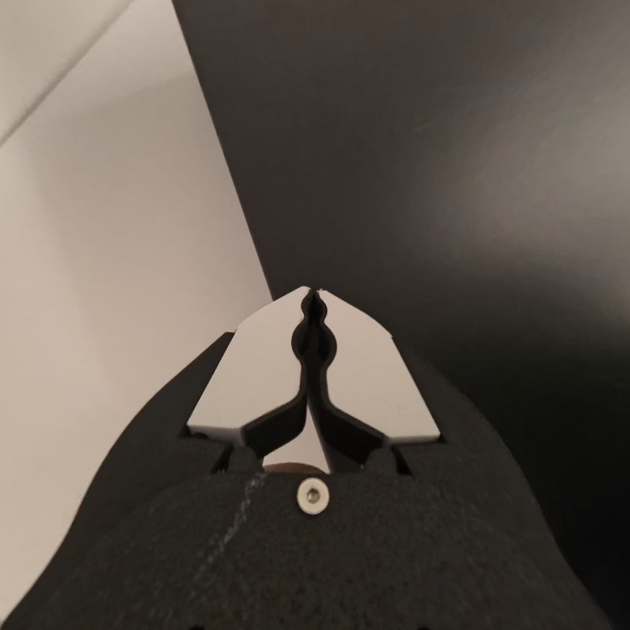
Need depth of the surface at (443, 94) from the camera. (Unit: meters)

roughly 0.137 meters

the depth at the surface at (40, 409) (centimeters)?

roughly 34.9 centimeters

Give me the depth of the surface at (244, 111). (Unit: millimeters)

roughly 135 millimeters

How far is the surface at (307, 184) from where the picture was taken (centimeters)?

roughly 13.9 centimeters

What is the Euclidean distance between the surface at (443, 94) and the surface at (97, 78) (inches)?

roughly 17.4 inches

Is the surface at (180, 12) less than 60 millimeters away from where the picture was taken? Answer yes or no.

no

